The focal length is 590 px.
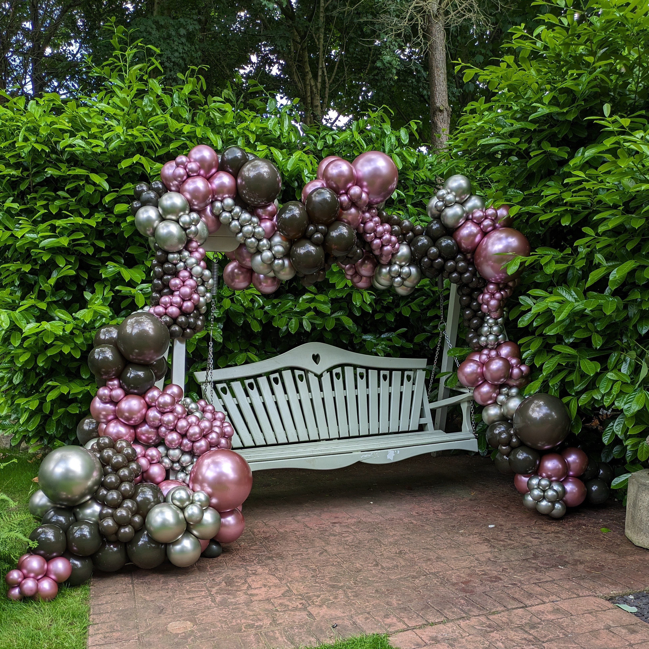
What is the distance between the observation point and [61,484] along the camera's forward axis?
3033 millimetres

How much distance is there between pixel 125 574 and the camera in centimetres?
329

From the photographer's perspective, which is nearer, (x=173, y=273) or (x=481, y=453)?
(x=173, y=273)

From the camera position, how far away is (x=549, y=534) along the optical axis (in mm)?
3859

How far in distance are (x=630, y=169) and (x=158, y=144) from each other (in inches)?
124

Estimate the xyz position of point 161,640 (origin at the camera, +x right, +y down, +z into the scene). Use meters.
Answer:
(-0.71, 1.37, 2.58)

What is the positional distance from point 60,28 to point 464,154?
926 cm

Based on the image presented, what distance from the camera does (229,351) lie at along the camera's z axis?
5000 millimetres

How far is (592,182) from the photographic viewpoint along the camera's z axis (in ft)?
11.4

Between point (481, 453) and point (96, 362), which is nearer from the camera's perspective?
point (96, 362)

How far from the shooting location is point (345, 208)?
4004mm

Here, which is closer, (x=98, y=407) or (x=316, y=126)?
(x=98, y=407)

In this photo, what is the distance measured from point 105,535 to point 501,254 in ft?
9.95

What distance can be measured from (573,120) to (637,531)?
107 inches

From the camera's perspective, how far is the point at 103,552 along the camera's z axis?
313cm

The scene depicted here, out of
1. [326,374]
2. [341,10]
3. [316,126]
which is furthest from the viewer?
[341,10]

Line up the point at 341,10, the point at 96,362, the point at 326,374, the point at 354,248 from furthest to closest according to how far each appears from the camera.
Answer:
the point at 341,10 → the point at 326,374 → the point at 354,248 → the point at 96,362

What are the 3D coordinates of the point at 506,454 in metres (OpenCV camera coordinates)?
(1.28, 0.92, 4.20)

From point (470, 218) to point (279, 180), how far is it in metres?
1.45

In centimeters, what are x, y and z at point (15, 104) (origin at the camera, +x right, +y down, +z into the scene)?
(-227, -162, 436)

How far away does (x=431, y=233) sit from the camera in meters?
4.36

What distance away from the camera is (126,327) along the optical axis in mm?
3498

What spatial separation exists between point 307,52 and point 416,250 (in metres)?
8.09
